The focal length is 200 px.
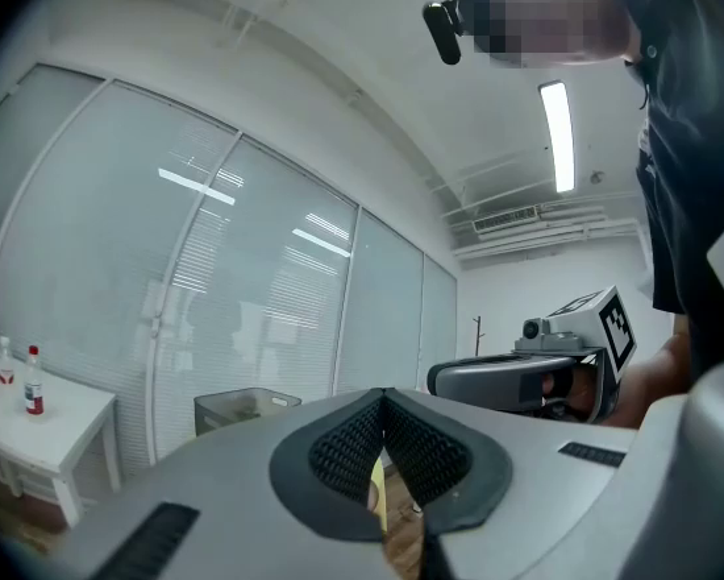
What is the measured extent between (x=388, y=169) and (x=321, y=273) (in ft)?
4.894

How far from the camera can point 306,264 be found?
4.279 ft

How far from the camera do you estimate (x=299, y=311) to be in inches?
48.82

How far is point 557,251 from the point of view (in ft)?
6.836

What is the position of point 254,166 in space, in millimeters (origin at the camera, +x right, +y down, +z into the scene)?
(-700, -783, 1094)

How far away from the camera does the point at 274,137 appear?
1.159 metres

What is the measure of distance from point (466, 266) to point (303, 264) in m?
2.681

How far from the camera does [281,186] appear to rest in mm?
1216

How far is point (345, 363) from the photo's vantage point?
1.405m

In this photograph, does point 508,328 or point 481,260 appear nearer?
point 508,328

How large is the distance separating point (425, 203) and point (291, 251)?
2009mm

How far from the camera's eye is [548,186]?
1.810 metres

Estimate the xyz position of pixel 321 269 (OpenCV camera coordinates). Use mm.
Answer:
(-280, -142, 1378)

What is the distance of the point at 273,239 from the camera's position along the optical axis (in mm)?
1169

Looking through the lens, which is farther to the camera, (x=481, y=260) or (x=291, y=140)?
(x=481, y=260)

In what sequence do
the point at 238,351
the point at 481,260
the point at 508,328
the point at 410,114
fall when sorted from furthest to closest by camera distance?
1. the point at 481,260
2. the point at 508,328
3. the point at 410,114
4. the point at 238,351

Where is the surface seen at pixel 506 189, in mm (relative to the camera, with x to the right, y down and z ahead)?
(1924, -1385, 2125)

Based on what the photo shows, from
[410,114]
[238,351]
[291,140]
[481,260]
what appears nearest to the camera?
[238,351]

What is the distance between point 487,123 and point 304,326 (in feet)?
8.319

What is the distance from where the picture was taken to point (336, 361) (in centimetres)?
135.1

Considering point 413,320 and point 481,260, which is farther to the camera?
point 481,260

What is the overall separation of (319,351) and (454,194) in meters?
2.564

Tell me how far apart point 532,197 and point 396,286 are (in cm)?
240.4
